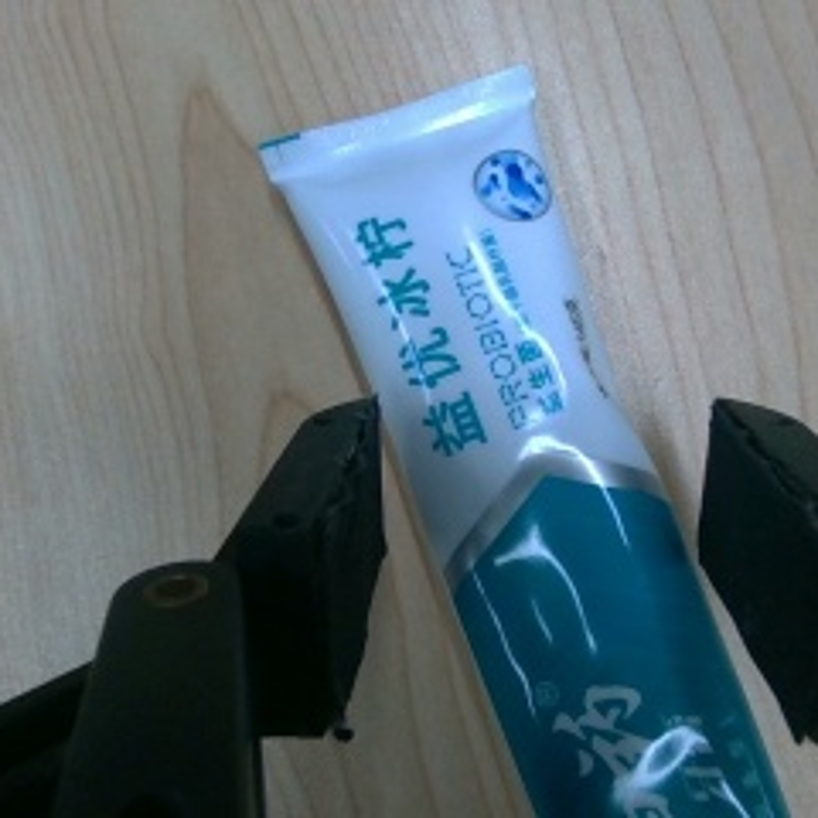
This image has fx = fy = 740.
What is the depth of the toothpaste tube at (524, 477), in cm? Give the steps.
Real size ≈ 3.3 cm
Opposite edges: (422, 513), (634, 440)
Size in the image = sqrt((634 - 422)^2 + (513 - 440)^2) = 224 px
Depth = focal length * real size / size in the image = 740 * 3.3 / 224 = 10.9 cm
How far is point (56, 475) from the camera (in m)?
0.123
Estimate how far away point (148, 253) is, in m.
0.127
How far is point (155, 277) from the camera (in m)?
0.127
